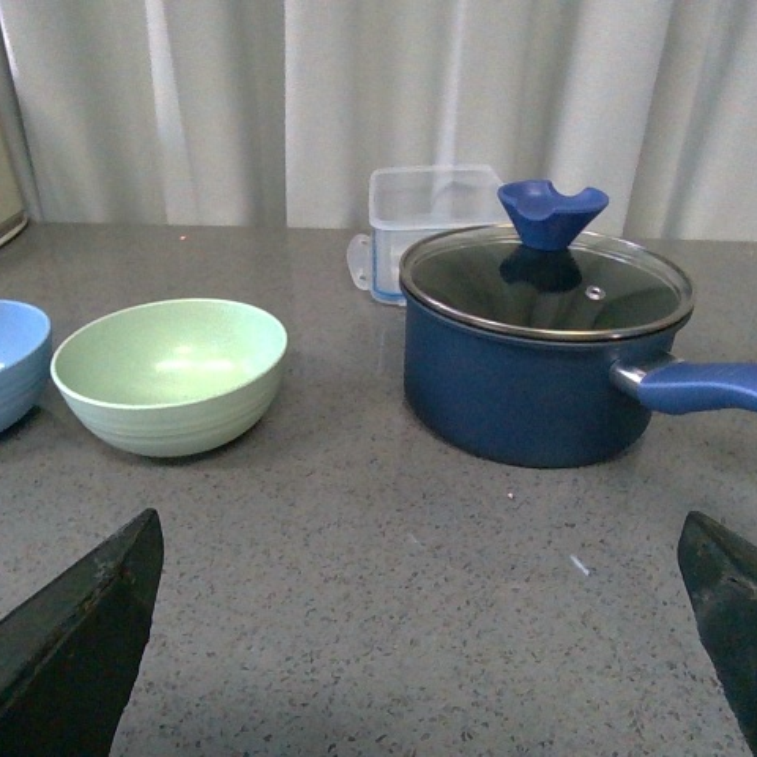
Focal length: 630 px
In the photo, the green bowl located at (x=172, y=377) is found to the left of the gripper.
Counting only the direction the gripper points, the green bowl located at (x=172, y=377) is ahead of the jaw tips by 0.289 m.
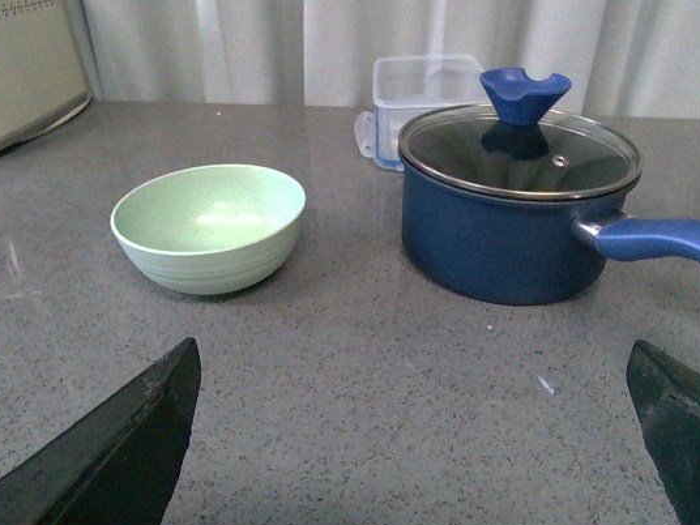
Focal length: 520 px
In the photo, the green bowl located at (x=208, y=230) is found to the left of the gripper.
Counting only the direction the gripper points, the green bowl located at (x=208, y=230) is ahead of the jaw tips by 0.289 m.
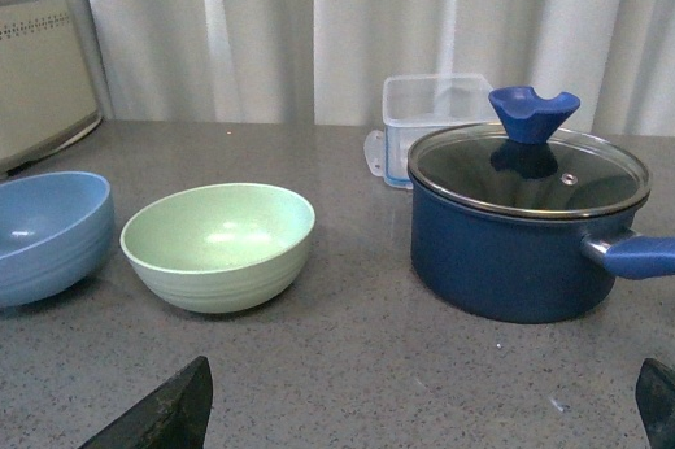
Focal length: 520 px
In the photo, the blue bowl located at (x=40, y=248) is found to the left of the gripper.
Counting only the direction the gripper points, the green bowl located at (x=220, y=248) is ahead of the jaw tips by 0.289 m.
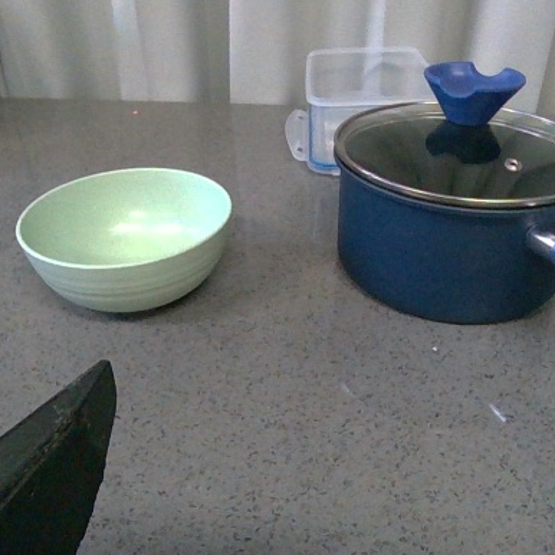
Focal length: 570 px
In the photo, the green bowl located at (x=124, y=240) is found to the left of the gripper.
Counting only the direction the gripper points, the green bowl located at (x=124, y=240) is ahead of the jaw tips by 0.289 m.
